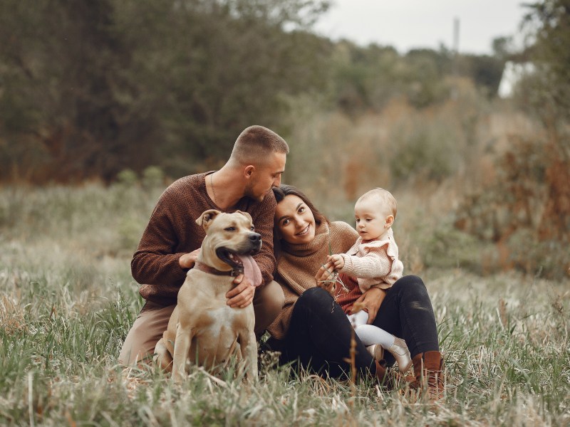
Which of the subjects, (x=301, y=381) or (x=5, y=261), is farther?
(x=5, y=261)

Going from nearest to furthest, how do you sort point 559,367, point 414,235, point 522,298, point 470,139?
point 559,367, point 522,298, point 414,235, point 470,139

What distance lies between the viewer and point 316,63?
17.0 m

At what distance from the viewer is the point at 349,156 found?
14.4 meters

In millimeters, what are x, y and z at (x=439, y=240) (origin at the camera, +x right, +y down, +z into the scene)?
(2031, 350, 8578)

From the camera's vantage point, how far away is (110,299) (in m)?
5.10

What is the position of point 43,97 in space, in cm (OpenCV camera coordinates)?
(-578, -279, 1567)

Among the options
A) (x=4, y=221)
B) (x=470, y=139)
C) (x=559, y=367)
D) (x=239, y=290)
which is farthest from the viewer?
(x=470, y=139)

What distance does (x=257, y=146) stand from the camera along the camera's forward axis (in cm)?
390

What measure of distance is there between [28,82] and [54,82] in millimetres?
628

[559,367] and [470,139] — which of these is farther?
[470,139]

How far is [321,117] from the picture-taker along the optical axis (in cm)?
1658

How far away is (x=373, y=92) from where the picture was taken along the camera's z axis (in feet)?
92.7

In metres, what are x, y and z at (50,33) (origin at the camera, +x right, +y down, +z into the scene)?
(-5.64, -4.34, 15.71)

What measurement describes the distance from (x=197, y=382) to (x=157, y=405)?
30 centimetres

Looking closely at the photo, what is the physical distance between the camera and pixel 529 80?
13172mm

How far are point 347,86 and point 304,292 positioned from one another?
2641 cm

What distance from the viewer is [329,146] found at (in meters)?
15.0

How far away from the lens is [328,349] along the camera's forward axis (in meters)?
3.80

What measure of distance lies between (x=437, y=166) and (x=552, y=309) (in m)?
9.18

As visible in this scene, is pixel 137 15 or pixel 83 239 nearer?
pixel 83 239

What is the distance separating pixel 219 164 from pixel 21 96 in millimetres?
5314

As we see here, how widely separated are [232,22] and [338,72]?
1526 centimetres
